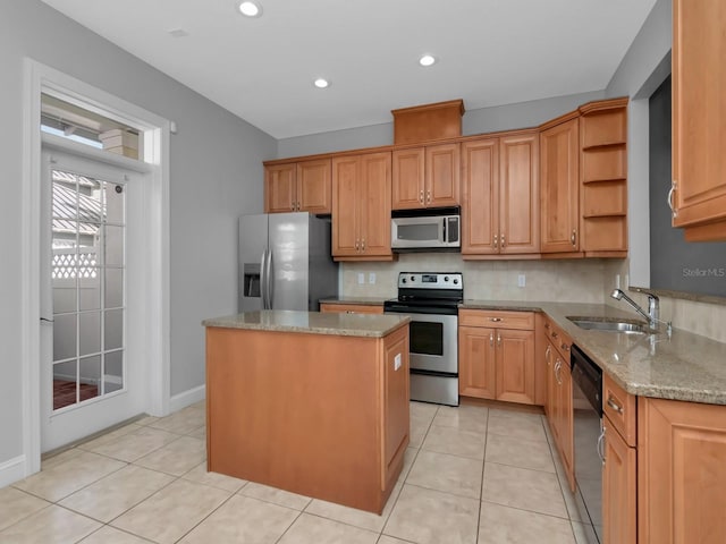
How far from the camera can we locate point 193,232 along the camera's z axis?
3.31 metres

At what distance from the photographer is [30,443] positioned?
213cm

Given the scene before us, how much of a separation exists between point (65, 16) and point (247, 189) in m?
1.95

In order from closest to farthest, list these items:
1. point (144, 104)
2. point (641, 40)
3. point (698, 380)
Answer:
point (698, 380), point (641, 40), point (144, 104)

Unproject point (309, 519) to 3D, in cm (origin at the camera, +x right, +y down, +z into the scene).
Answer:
(-26, 121, 177)

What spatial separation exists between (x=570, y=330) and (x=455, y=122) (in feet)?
7.99

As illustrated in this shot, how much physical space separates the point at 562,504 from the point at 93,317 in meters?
3.26

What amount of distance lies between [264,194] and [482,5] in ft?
9.53

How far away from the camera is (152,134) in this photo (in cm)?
299

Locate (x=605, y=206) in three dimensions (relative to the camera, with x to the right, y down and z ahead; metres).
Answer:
(1.89, -0.51, 2.82)

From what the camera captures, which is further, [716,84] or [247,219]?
[247,219]

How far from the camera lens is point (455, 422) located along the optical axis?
2932mm

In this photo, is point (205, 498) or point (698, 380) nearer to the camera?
point (698, 380)

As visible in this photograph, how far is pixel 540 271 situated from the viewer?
3.56m

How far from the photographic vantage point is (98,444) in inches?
99.2

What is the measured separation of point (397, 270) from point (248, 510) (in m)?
2.75

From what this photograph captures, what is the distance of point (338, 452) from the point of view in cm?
188

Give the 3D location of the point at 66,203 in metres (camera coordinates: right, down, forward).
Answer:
(-2.05, -0.47, 2.50)

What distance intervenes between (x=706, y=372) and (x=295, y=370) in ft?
5.51

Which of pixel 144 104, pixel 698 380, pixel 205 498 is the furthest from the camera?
pixel 144 104

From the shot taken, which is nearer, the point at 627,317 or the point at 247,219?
the point at 627,317

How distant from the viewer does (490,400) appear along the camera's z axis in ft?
10.7

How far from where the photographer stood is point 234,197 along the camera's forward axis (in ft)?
12.5
